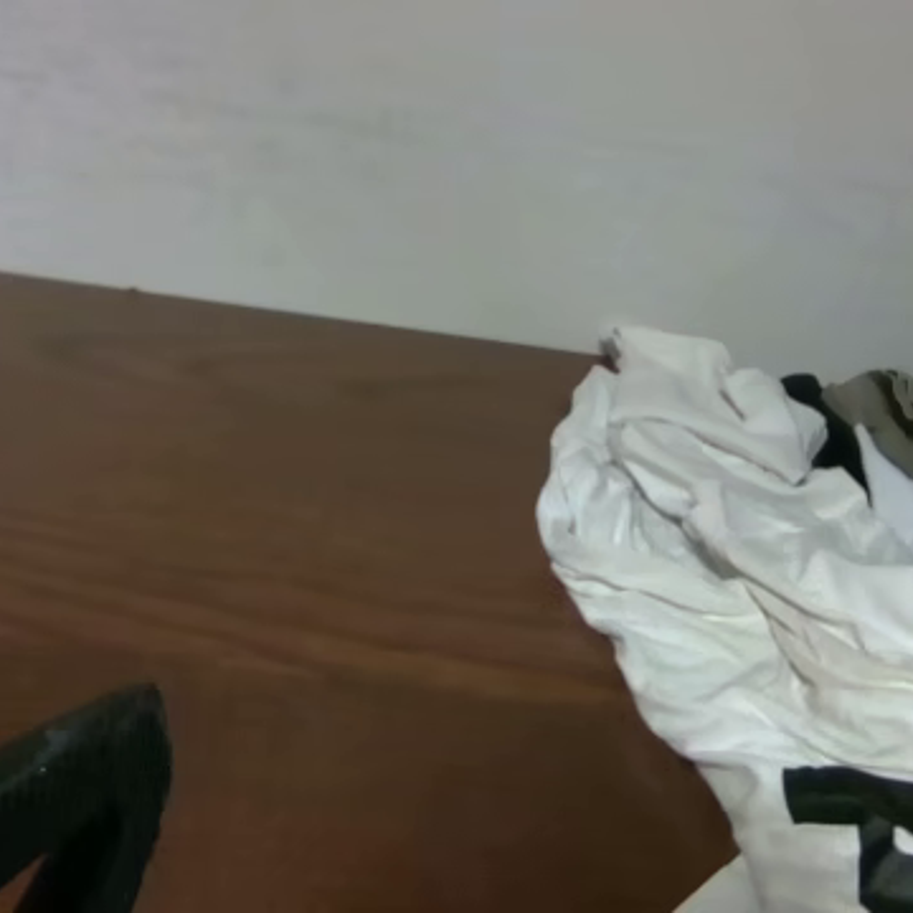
the white fabric at 815,655 lateral side relative to the gripper:
right
forward reach from the jaw tips to the white fabric at 815,655:
18.7 cm
